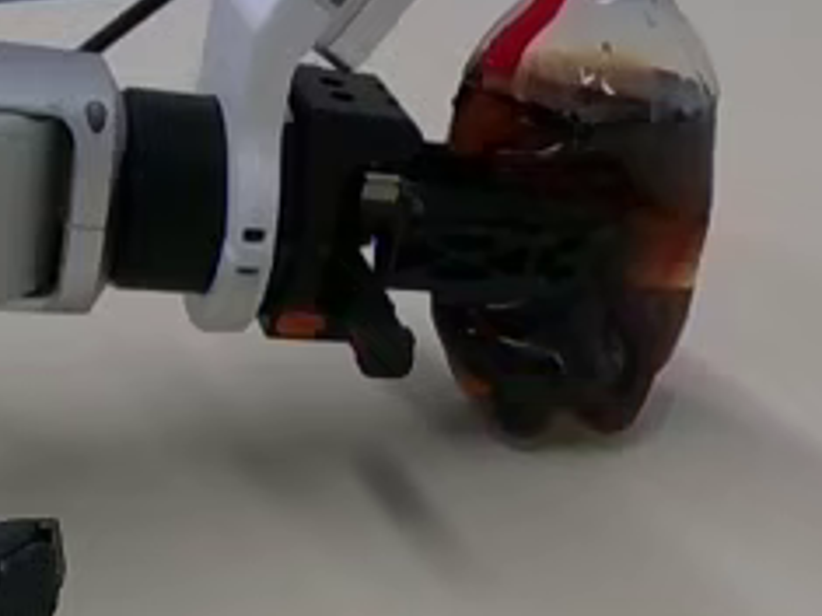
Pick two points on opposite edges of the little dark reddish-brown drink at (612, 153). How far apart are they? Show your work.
Real size ≈ 6.8 cm
Edges: (448, 140), (710, 162)
Apparent size = √((710 − 448)² + (162 − 140)²) = 263 px
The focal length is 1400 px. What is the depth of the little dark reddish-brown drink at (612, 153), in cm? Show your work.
Depth = focal length × real size ÷ apparent size = 1400 × 6.8 ÷ 263 = 36.2 cm
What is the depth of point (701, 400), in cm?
42.3
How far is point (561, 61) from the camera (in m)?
0.336
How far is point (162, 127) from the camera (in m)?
0.320
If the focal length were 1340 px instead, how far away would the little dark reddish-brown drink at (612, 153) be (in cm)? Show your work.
Depth = focal length × real size ÷ apparent size = 1340 × 6.8 ÷ 263 = 34.6 cm
